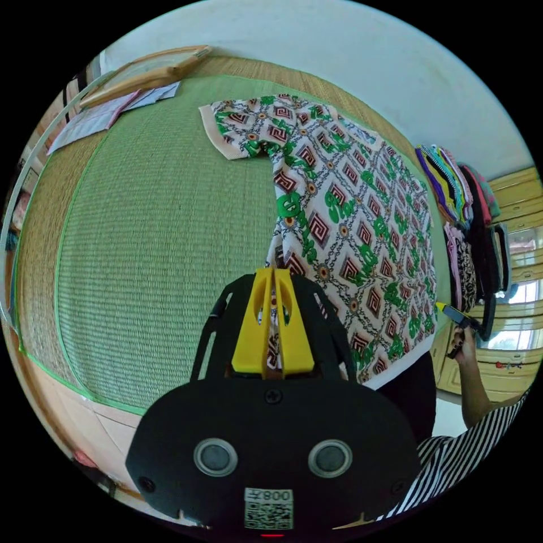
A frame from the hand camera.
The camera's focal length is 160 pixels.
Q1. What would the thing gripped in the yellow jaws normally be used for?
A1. Wearing as clothing

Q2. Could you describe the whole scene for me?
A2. A fisheye view looks over a gripper with yellow tips as it pinches a white garment with green, dark red and black patterns, laid on a green woven mat. To the right, a person in black-and-white stripes reaches out near a second yellow-tipped tool, with piles of folded clothes beyond. A pale wall runs along the back, and light wooden cabinets stand at the far right.

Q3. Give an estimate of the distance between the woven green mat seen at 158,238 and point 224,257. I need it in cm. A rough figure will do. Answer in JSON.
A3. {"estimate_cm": 11}

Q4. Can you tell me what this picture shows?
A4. A black gripper with yellow jaws is holding the edge of a patterned short-sleeved garment spread out on a green woven mat.

